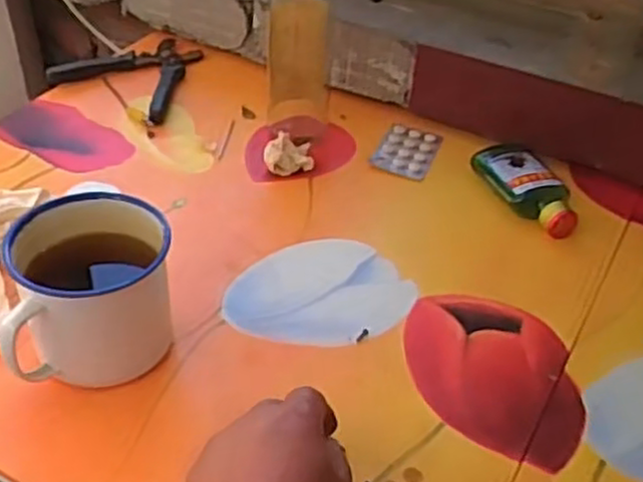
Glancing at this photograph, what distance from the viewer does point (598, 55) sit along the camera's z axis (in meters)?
0.730

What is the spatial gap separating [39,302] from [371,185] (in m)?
0.359

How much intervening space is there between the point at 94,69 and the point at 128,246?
41.9 centimetres

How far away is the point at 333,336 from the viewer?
58.6 centimetres

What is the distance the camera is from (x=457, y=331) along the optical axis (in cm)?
58.6

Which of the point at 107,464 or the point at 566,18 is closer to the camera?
the point at 107,464

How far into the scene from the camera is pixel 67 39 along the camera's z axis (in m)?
1.129

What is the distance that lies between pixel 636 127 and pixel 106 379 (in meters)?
0.523

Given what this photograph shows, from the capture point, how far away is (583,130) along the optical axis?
2.657ft

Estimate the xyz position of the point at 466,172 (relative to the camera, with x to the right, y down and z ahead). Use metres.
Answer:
(0.138, -0.064, 0.736)

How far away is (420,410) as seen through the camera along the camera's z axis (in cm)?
52.4

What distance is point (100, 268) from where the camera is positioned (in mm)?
519

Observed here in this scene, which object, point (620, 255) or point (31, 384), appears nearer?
point (31, 384)

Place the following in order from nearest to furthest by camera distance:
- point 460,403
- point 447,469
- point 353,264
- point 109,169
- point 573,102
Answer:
point 447,469 → point 460,403 → point 353,264 → point 109,169 → point 573,102

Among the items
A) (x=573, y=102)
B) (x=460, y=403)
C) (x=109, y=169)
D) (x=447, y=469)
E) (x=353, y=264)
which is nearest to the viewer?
(x=447, y=469)

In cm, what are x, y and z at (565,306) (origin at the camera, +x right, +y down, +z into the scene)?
(19.1, 5.1, 60.4)

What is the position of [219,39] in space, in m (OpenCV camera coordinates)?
(-0.120, -0.235, 0.905)

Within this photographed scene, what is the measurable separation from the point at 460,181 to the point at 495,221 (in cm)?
7.1

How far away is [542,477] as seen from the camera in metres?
0.485

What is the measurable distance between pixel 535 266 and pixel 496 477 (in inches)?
7.95

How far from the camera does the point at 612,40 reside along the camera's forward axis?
719 millimetres

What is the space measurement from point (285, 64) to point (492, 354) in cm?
34.4

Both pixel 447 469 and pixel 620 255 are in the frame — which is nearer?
pixel 447 469
